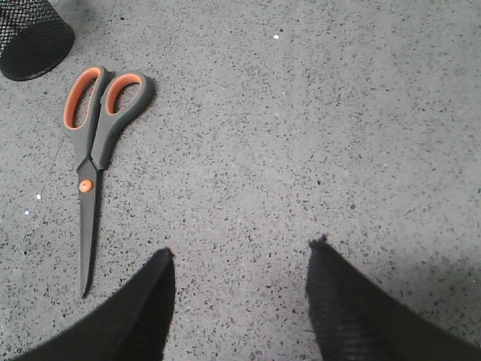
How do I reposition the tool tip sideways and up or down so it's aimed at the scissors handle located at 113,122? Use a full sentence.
The planar move that aligns the end effector with the scissors handle located at 113,122 is 4.1 inches left and 0.1 inches up.
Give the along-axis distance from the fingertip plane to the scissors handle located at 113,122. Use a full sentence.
For the fingertips to be even with the scissors handle located at 113,122, the arm must advance 7.9 inches.
